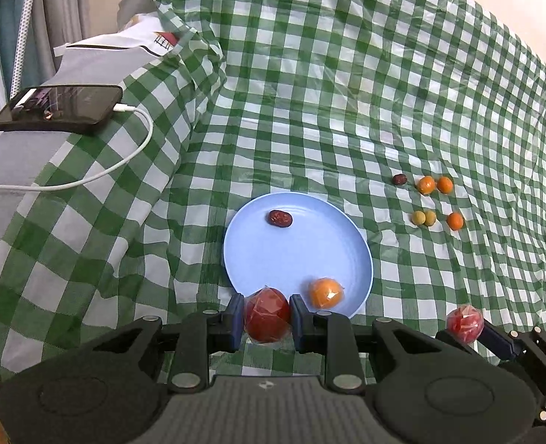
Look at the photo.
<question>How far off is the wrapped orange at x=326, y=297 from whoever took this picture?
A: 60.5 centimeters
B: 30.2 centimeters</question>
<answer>B</answer>
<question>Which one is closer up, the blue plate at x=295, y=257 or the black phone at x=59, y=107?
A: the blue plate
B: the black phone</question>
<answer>B</answer>
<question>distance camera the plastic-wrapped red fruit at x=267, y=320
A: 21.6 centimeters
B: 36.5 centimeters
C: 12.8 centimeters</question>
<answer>C</answer>
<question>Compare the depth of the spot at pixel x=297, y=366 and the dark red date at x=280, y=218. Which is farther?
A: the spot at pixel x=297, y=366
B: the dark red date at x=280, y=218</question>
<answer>B</answer>
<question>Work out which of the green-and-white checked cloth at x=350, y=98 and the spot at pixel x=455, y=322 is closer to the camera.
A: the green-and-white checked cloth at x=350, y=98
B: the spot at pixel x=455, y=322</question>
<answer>B</answer>
